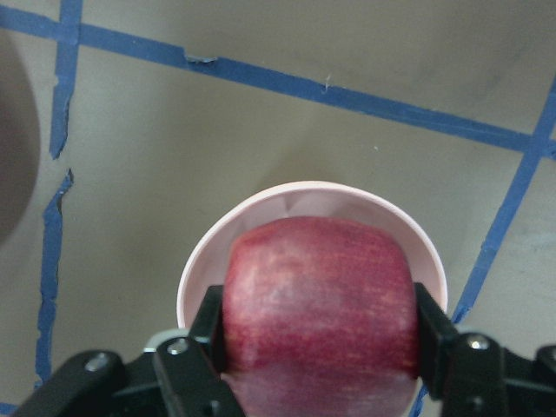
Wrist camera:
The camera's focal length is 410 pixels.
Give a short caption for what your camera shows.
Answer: Gripper holding a red apple over a pink bowl
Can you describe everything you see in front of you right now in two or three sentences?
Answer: A shiny red apple is between my black gripper fingers, above a round pale pink bowl. The bowl sits on a greyish-tan surface marked with strips of blue tape, some of them torn. Part of a dark, rounded brownish shape shows at the left edge.
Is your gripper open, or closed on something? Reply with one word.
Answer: Closed
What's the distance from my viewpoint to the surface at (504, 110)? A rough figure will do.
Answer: approx. 21 cm
